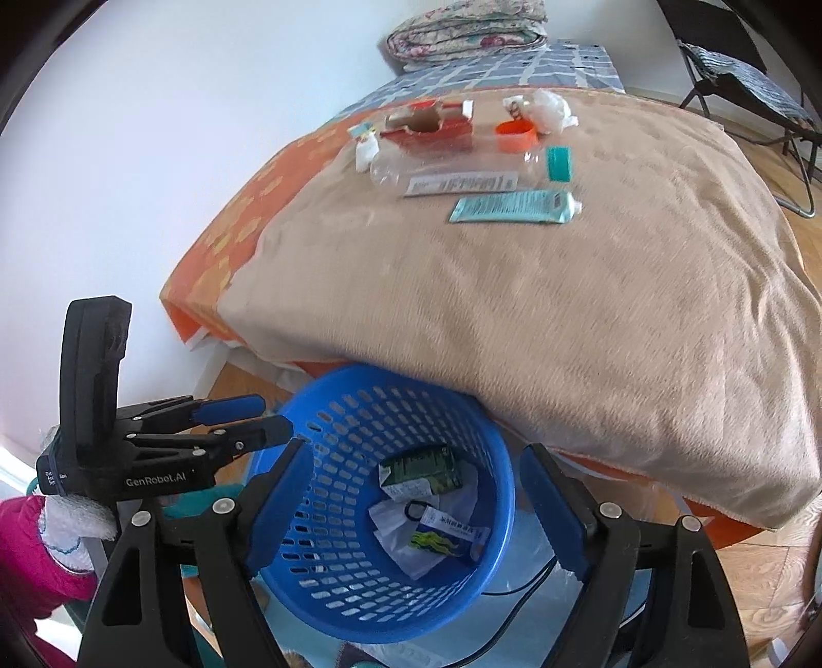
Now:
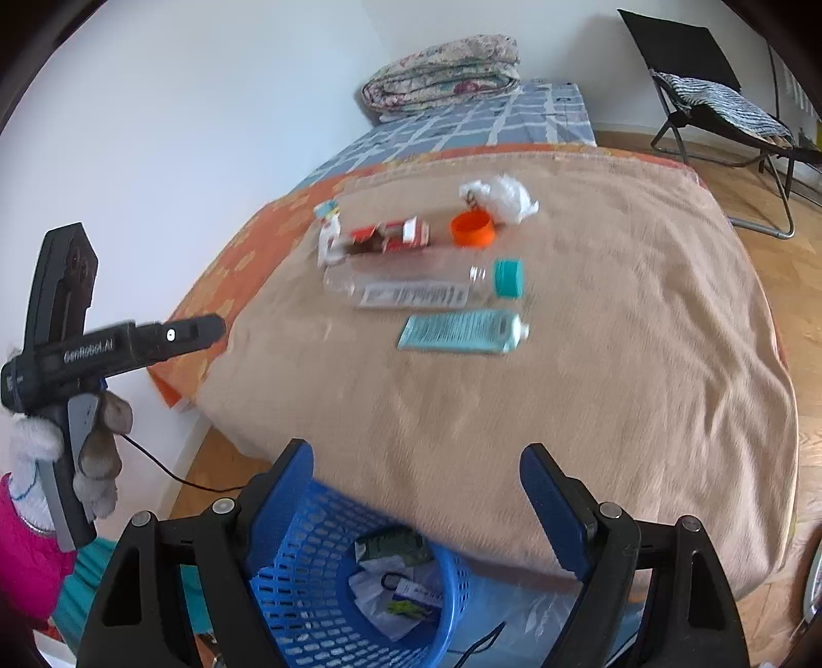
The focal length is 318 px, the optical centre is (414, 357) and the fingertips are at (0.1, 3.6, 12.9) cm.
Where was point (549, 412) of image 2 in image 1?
[611, 279]
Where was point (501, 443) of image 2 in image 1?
[567, 301]
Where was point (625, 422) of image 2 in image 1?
[682, 295]
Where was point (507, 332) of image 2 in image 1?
[562, 205]
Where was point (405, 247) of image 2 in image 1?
[458, 130]
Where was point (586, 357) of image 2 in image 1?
[638, 237]
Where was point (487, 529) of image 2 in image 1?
[560, 389]
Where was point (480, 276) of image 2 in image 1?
[533, 159]
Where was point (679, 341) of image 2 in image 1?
[719, 237]
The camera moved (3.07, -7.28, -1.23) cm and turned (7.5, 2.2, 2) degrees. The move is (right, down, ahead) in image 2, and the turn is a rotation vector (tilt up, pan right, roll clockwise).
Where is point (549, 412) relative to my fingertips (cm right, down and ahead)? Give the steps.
Match in image 1: (611, 279)
Lens distortion: too large to triangulate
Depth ≈ 20.2 cm
Right of the camera ≈ 9.3 cm
Down from the camera ≈ 3.8 cm
From the fingertips = (right, down, depth) - fingertips = (9.3, 3.8, 20.2) - (0.1, 3.6, 12.9) = (9.2, 0.2, 7.3) cm
Would the fingertips close on that exact spot? no
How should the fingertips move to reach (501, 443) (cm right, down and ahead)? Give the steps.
Match in image 1: (567, 301)
Lens distortion: too large to triangulate
Depth ≈ 20.3 cm
Right of the camera ≈ 5.9 cm
Down from the camera ≈ 5.8 cm
From the fingertips = (right, down, depth) - fingertips = (5.9, 5.8, 20.3) - (0.1, 3.6, 12.9) = (5.8, 2.2, 7.4) cm
Would the fingertips close on that exact spot? no
